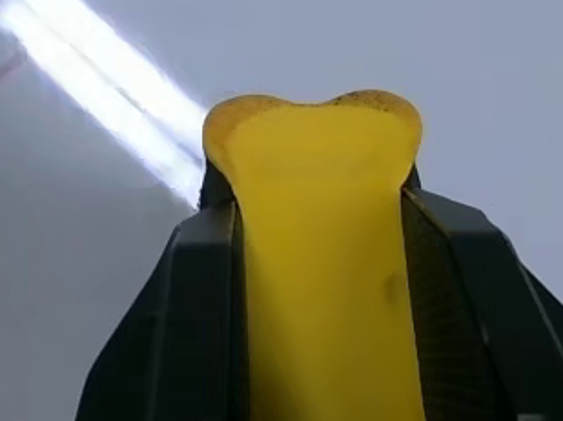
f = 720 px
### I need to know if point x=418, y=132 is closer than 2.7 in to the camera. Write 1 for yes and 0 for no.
0

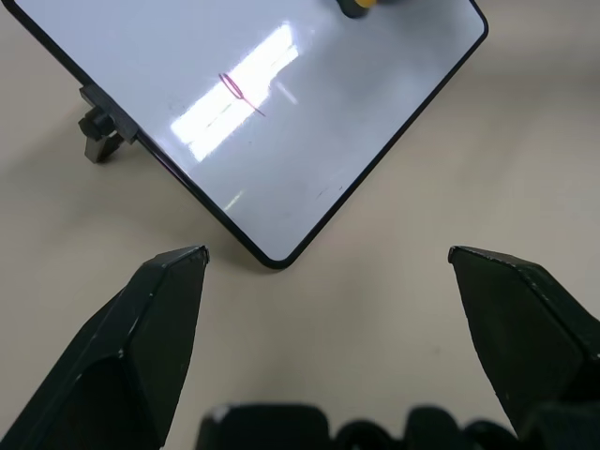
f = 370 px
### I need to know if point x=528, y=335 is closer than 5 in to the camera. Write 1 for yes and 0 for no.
1

